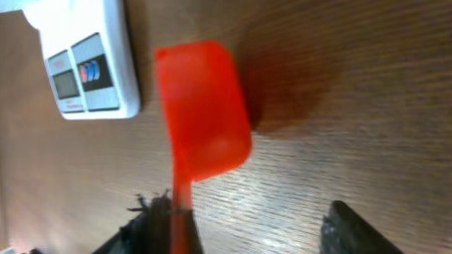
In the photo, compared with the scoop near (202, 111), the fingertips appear lower.
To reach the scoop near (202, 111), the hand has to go left.
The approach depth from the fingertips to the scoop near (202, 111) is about 4.1 centimetres.
